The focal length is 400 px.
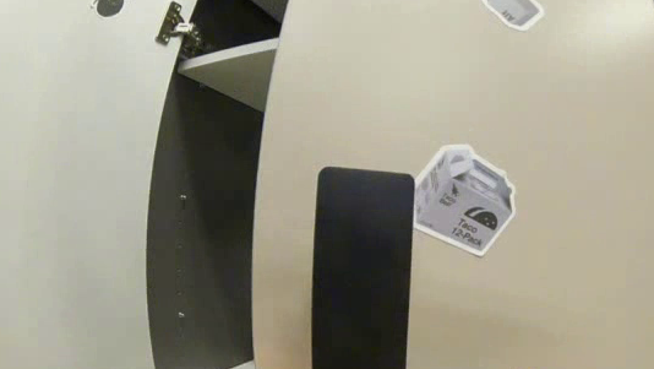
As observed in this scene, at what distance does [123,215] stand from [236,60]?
0.22 metres

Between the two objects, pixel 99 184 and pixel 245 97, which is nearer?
pixel 99 184

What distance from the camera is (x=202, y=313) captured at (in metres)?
0.47

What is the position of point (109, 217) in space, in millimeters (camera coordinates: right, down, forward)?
(-226, 33, 356)

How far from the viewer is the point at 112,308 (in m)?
0.35

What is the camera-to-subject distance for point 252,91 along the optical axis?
0.52 m

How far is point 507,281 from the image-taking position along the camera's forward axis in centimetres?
16.5

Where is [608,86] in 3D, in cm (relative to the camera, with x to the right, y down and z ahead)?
(15.4, -6.7, 17.3)

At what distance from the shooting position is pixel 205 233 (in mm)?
493

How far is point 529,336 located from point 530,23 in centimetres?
19.5

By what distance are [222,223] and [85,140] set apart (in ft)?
0.80

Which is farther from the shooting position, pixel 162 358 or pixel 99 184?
pixel 162 358

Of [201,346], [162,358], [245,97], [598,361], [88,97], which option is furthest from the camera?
[245,97]

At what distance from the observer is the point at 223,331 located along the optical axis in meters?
0.51

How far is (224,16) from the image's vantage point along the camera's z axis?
49.3 centimetres

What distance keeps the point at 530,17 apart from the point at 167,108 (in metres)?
0.39

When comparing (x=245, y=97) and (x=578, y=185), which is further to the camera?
(x=245, y=97)

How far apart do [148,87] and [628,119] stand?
0.44 meters

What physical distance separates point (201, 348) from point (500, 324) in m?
0.43

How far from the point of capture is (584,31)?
0.588 feet

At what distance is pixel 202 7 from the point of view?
451 millimetres

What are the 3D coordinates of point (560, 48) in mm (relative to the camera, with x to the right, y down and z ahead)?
(126, -91, 180)

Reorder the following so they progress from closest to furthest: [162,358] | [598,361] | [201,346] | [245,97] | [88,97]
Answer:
[598,361]
[88,97]
[162,358]
[201,346]
[245,97]
